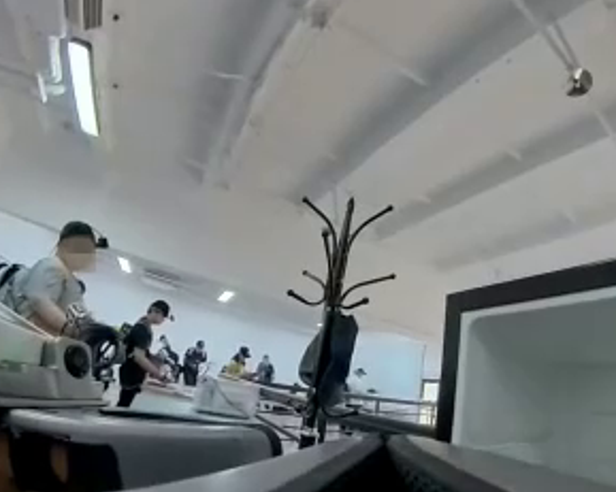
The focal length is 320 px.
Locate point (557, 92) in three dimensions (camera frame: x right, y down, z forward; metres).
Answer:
(2.507, -1.703, 2.585)

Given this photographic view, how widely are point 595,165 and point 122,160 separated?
23.782 ft

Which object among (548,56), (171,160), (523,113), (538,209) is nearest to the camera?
(548,56)

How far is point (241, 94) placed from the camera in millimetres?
3847

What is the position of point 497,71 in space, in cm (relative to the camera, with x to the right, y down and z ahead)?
(180.7, -181.9, 267.6)

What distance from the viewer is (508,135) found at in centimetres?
331.0

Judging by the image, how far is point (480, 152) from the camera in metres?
3.688

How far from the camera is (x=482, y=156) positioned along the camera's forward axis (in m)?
3.748

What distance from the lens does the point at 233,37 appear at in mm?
3190

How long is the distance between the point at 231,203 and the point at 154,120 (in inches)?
74.56

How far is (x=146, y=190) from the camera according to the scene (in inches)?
218.66

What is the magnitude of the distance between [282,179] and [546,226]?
4412 mm

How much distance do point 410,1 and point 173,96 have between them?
122.03 inches

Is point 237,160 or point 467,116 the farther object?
point 237,160

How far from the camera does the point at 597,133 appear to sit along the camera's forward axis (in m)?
2.631

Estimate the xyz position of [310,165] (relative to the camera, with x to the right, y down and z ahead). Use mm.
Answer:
(13, -1222, 4867)

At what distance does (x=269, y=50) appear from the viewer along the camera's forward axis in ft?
10.617

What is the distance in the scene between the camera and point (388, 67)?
3126mm

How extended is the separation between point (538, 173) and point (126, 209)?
6.353 metres

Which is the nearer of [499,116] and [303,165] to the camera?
[499,116]

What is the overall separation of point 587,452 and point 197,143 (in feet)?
17.597

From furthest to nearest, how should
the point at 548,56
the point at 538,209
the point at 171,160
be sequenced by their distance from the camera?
1. the point at 171,160
2. the point at 538,209
3. the point at 548,56

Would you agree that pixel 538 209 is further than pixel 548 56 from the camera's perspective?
Yes
